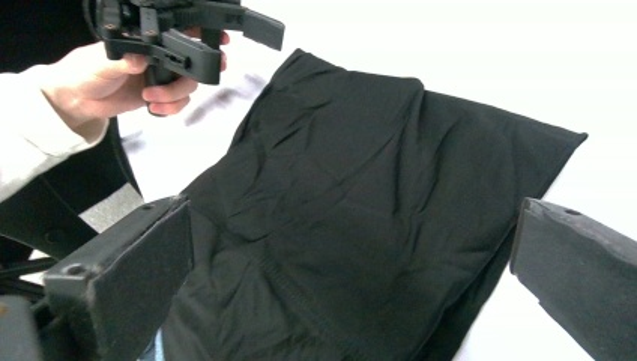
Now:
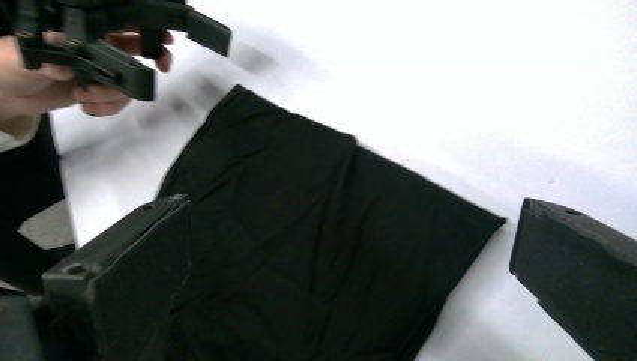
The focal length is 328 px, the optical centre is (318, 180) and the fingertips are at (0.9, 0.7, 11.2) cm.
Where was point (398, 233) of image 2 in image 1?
[478, 155]
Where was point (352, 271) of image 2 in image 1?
[436, 189]
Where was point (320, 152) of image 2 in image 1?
[388, 97]
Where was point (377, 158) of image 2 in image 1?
[447, 97]
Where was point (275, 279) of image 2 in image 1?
[358, 206]
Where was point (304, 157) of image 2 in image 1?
[371, 103]
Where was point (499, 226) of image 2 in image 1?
[581, 141]
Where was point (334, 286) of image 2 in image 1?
[420, 204]
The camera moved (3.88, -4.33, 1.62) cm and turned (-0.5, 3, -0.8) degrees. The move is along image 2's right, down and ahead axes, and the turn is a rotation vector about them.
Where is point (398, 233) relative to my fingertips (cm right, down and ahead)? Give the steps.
Match in image 1: (478, 155)
Lens distortion: small
Without the rotation = (478, 155) rotated by (0.5, -3, 0.8) degrees = (458, 155)
Parallax in y = 155 - 233 = -78 px
Pixels from centre = 155 - 180 = -25 px
Depth = (focal length × move down - pixels from centre × move ahead) / parallax = (328 × (-4.33) - (-25) × 1.62) / (-78) = (-1420.24 - (-40.5)) / (-78) = -1379.74 / (-78) = 17.7 cm
Right of the camera = (x - centre x) × depth / focal length = (398 - 318) × 17.7 / 328 = 4.3 cm
Down from the camera = (y - centre y) × depth / focal length = (233 - 180) × 17.7 / 328 = 2.9 cm
Offset = (right, down, depth) - fingertips = (4.3, 2.9, 17.7) - (0.9, 0.7, 11.2) = (3.4, 2.2, 6.5) cm
Between the fingers? no
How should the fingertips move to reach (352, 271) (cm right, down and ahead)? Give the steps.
Match in image 1: (436, 189)
Lens distortion: small
Without the rotation = (436, 189) rotated by (0.5, -3, 0.8) degrees = (417, 188)
Parallax in y = 188 - 271 = -83 px
Pixels from centre = 188 - 180 = 8 px
Depth = (focal length × move down - pixels from centre × move ahead) / parallax = (328 × (-4.33) - 8 × 1.62) / (-83) = (-1420.24 - 12.96) / (-83) = -1433.2 / (-83) = 17.3 cm
Right of the camera = (x - centre x) × depth / focal length = (352 - 318) × 17.3 / 328 = 1.8 cm
Down from the camera = (y - centre y) × depth / focal length = (271 - 180) × 17.3 / 328 = 4.8 cm
Offset = (right, down, depth) - fingertips = (1.8, 4.8, 17.3) - (0.9, 0.7, 11.2) = (0.9, 4.1, 6.1) cm
Between the fingers? no
